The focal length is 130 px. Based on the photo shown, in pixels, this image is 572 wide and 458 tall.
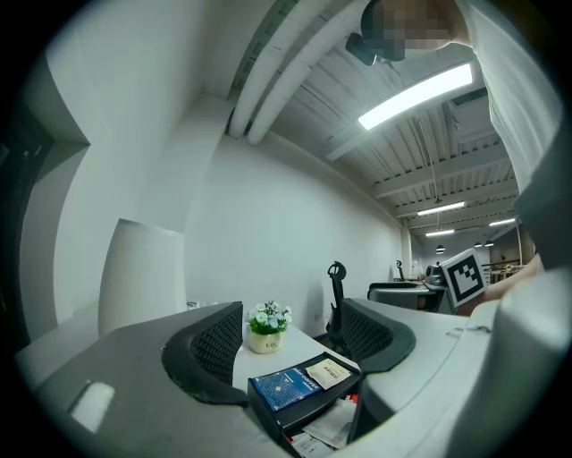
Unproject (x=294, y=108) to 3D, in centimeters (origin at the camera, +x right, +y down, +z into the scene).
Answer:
(9.2, -152.9, 135.8)

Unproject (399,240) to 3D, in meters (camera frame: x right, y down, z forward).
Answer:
(3.555, 0.326, 3.563)

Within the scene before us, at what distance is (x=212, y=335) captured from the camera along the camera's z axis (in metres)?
0.066

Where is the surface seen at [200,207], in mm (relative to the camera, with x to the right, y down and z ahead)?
(-746, -190, 1039)

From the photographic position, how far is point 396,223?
3527 millimetres

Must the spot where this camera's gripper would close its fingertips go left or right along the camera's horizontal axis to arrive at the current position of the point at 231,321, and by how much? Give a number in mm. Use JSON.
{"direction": "left", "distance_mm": 51}

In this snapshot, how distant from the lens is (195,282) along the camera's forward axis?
0.932m

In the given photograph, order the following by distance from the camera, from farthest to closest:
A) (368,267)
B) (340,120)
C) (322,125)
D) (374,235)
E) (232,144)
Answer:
(374,235) → (368,267) → (322,125) → (340,120) → (232,144)

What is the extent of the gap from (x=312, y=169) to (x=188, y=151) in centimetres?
152.3

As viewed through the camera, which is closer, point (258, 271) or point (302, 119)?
point (258, 271)

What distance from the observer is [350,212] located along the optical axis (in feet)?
7.089

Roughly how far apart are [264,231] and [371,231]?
2.269 metres

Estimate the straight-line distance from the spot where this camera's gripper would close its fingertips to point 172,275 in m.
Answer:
0.165

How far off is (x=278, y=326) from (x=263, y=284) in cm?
86.3

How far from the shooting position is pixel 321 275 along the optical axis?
1.633 m

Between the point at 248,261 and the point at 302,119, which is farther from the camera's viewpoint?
the point at 302,119

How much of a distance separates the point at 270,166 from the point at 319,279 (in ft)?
4.871

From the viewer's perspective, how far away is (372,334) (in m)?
0.065

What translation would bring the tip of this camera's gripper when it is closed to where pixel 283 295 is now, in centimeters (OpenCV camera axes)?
(-4.4, 63.5, 121.8)

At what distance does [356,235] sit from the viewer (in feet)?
7.090

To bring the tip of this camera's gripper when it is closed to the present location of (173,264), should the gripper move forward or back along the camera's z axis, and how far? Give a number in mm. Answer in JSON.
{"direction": "forward", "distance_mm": 39}

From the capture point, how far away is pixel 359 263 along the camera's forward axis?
6.996ft

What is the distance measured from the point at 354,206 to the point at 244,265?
6.778 ft

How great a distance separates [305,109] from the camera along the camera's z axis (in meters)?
1.360

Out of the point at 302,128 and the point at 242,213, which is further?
the point at 302,128

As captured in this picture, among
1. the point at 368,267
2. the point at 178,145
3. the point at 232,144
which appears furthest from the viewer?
the point at 368,267

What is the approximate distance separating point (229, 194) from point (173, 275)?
118.0 cm
